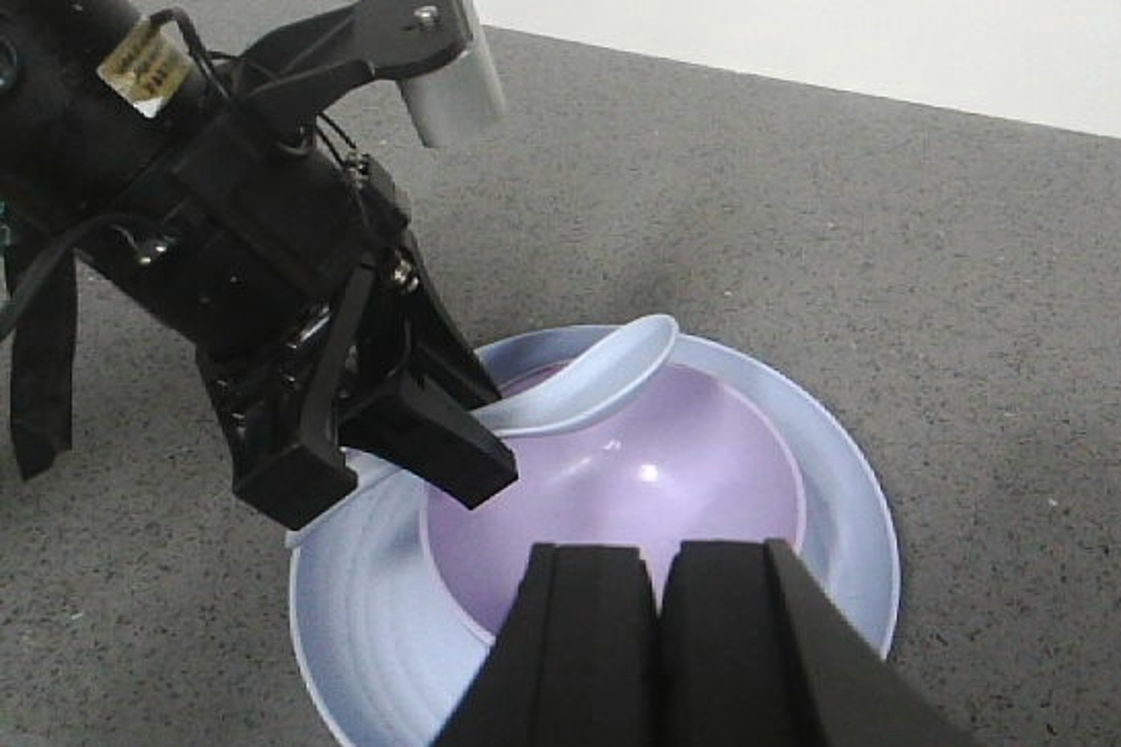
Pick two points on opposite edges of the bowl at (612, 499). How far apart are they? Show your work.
Physical span ≈ 13.0 cm
Opposite edges: (432, 564), (782, 438)
Span in the image = √((782 - 432)² + (564 - 438)²) = 372 px
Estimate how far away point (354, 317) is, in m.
0.27
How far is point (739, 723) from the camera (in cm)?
8.6
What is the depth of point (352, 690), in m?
0.34
